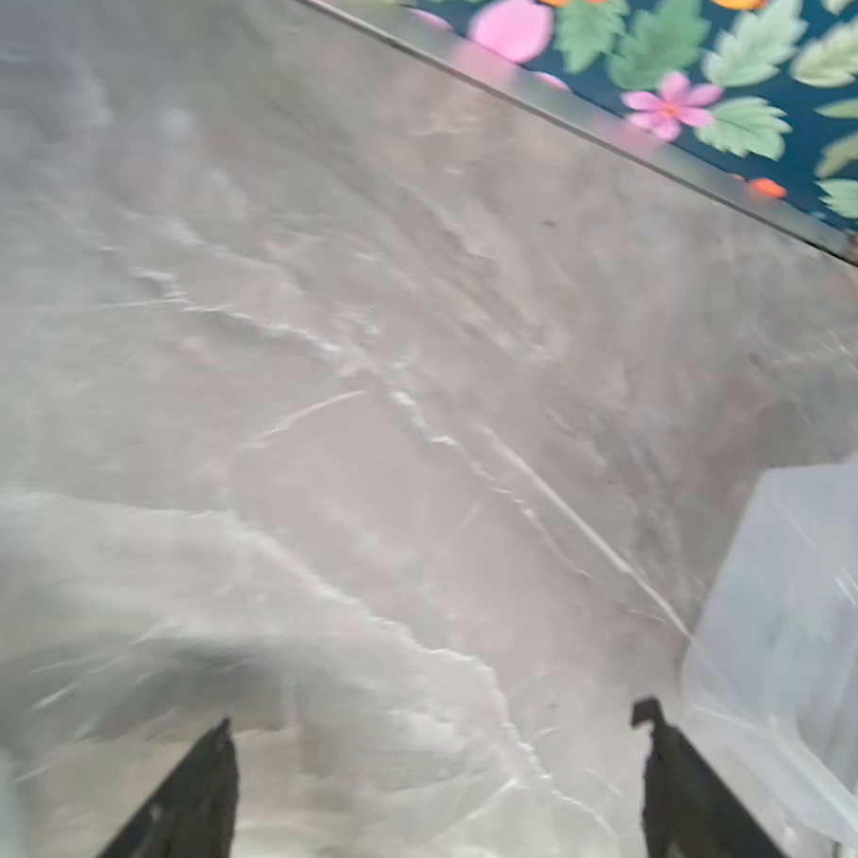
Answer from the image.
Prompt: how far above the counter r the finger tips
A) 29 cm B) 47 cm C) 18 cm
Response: C

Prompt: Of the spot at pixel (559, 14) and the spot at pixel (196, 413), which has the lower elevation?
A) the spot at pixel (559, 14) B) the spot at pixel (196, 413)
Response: B

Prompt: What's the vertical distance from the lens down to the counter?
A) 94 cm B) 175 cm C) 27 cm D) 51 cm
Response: C

